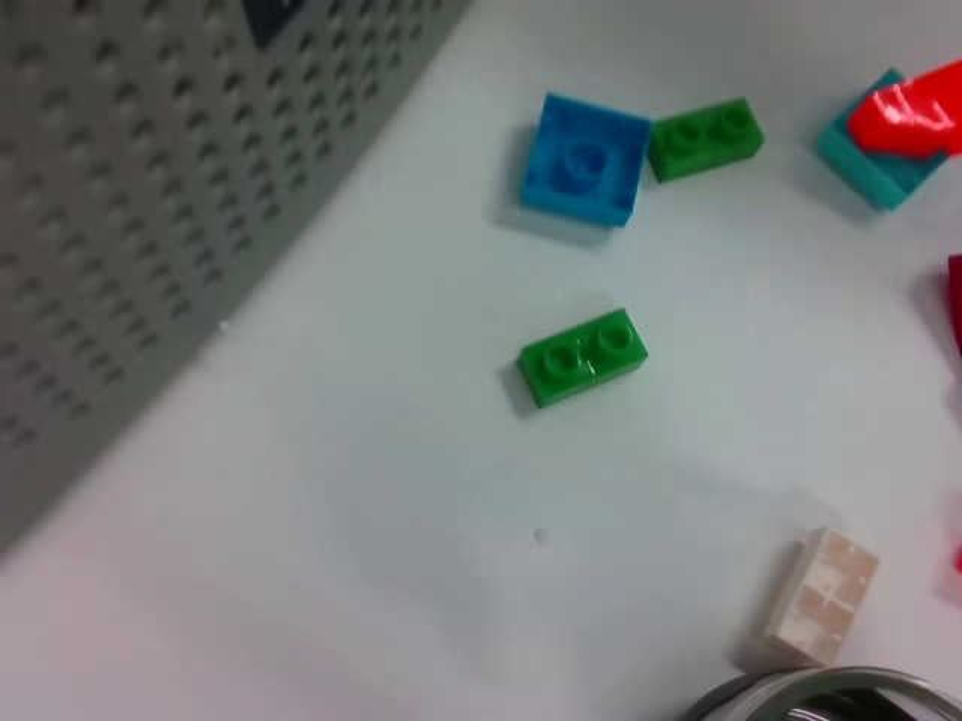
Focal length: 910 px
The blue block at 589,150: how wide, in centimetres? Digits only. 3.1
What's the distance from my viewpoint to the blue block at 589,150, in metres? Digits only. 0.260
